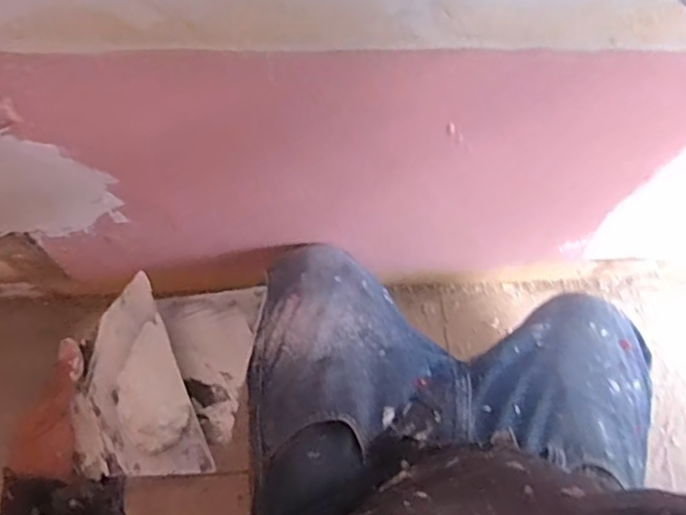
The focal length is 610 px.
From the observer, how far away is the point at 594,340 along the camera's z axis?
0.748 m

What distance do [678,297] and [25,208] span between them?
3.228 ft

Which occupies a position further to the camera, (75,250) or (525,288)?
(525,288)

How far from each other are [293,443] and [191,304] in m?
0.240

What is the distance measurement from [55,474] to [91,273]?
1.531 ft

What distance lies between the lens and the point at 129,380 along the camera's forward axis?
0.419 meters

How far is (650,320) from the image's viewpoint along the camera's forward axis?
42.47 inches

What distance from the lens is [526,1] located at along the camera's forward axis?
0.427 meters

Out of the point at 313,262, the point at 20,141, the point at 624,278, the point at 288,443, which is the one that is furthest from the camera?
the point at 624,278

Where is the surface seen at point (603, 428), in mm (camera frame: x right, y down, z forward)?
(277, 182, 654)

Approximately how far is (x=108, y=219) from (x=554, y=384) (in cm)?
54.7

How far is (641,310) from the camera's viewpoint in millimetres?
1042

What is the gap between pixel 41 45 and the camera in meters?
0.439

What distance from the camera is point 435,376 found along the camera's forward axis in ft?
2.247

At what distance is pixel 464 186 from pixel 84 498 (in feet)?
1.613

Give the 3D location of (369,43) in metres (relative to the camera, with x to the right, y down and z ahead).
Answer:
(0.020, -0.162, 0.467)

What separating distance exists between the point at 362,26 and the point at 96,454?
0.361m

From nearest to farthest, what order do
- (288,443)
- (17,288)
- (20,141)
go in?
(20,141)
(288,443)
(17,288)

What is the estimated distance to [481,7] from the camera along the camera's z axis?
0.432 metres

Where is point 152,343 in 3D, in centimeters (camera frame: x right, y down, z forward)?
(-13.3, 6.0, 43.1)

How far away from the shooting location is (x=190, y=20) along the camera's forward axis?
433 mm

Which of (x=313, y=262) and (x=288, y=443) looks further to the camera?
(x=313, y=262)

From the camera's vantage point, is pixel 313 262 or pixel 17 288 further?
pixel 17 288
